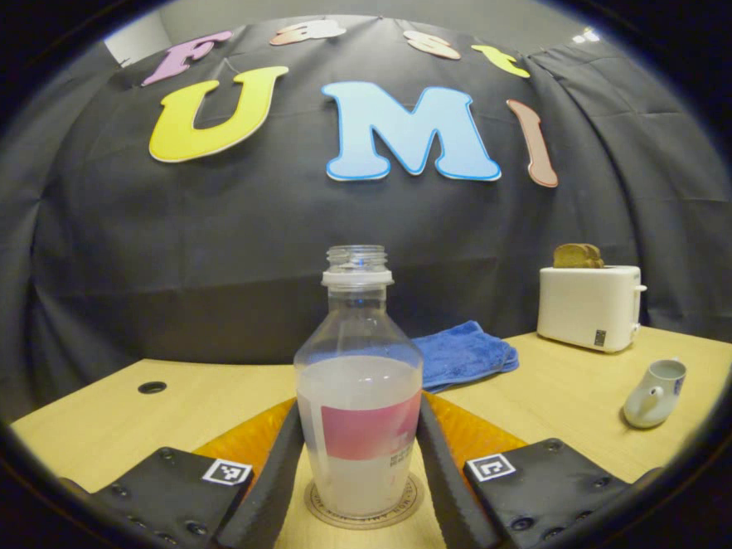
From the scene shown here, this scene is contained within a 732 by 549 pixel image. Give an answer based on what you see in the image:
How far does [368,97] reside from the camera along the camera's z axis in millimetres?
491

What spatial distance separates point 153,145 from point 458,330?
867 mm

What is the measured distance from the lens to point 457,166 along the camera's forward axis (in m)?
0.518

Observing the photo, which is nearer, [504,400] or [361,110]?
[504,400]

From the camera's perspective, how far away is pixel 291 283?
47.3 centimetres

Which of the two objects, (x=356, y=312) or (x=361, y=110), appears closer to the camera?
(x=356, y=312)

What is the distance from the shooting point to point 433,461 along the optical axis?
8.1 cm

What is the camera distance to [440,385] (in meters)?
0.349

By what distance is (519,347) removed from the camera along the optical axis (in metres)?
0.472

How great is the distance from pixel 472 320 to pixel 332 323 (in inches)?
19.10

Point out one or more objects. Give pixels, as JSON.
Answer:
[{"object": "round coaster", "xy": [363, 522]}, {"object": "clear water bottle", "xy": [359, 408]}]

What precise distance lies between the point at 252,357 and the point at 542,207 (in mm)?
794

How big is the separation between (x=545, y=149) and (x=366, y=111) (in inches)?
21.28

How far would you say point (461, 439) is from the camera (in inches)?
3.46

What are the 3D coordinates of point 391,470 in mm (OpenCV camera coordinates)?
(16, 120, 105)

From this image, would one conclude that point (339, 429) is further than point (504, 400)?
No

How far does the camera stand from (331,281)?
116 mm

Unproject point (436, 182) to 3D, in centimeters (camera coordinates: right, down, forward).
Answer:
(14.9, -21.8, 51.2)
